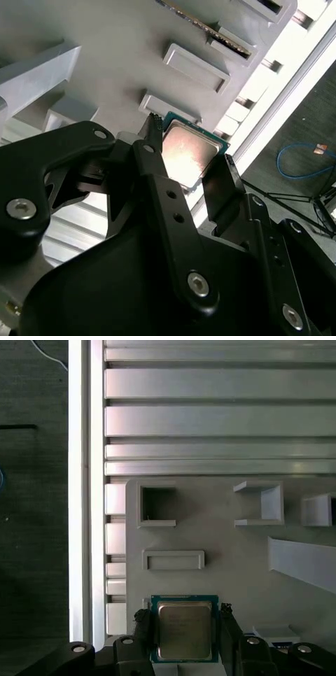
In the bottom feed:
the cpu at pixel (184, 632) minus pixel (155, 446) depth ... -13.8 cm
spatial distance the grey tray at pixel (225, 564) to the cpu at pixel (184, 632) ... 13.6 cm
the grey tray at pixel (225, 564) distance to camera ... 27.4 cm
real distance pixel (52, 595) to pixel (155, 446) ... 102.2 cm
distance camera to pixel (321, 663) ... 9.6 cm
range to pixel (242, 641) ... 10.9 cm
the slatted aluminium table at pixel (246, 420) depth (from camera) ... 28.9 cm
